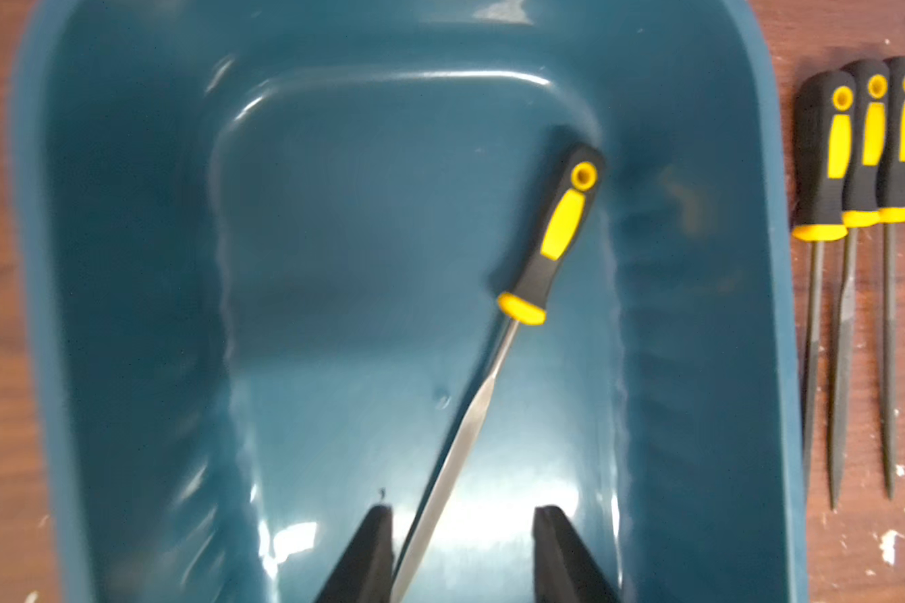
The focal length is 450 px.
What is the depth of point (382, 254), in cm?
15.9
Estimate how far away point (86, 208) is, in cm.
9.6
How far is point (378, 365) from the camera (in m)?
0.159
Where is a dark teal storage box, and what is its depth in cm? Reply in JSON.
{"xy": [318, 63], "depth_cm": 14.9}
